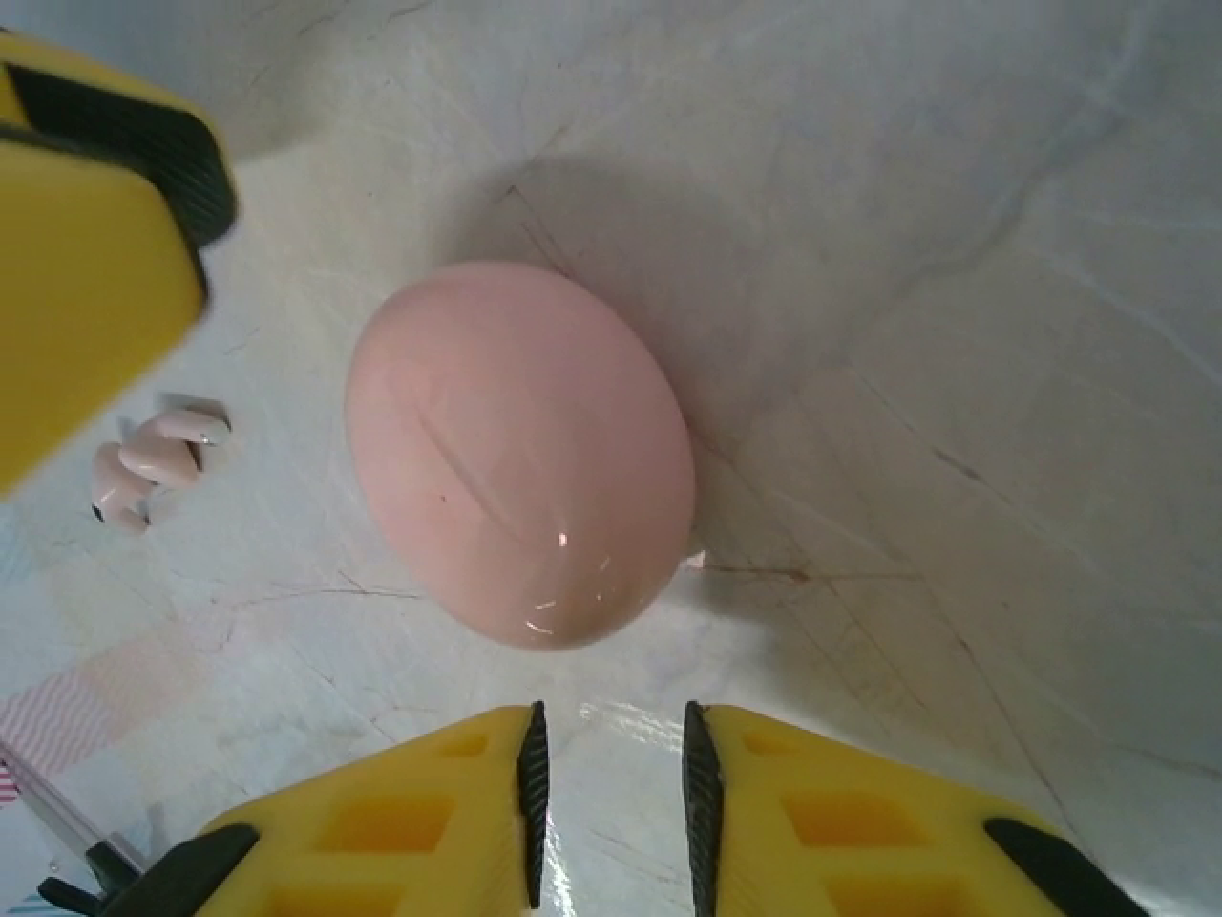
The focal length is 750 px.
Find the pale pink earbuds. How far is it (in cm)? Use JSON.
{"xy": [153, 457], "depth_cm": 16.6}
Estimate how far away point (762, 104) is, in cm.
7.1
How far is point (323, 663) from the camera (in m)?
0.18
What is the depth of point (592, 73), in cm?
8.0
